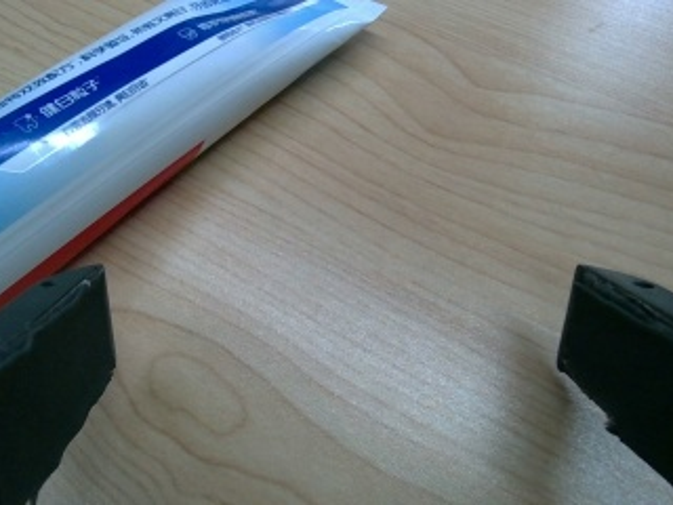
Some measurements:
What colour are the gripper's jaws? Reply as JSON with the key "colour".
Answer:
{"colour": "black"}
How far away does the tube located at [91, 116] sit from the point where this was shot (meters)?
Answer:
The depth is 0.100 metres.
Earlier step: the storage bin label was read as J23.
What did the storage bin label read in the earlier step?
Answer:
It read J23.
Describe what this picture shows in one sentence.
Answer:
A white, blue and red tube with printed writing lies on a light wood-grain surface, with two dark gripper jaws at the left and right edges.
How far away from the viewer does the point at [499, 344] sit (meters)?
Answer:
It's roughly 0.110 metres from the lens.
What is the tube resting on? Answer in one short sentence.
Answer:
The tube is resting on a wooden surface.
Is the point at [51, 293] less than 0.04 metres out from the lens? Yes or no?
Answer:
No.
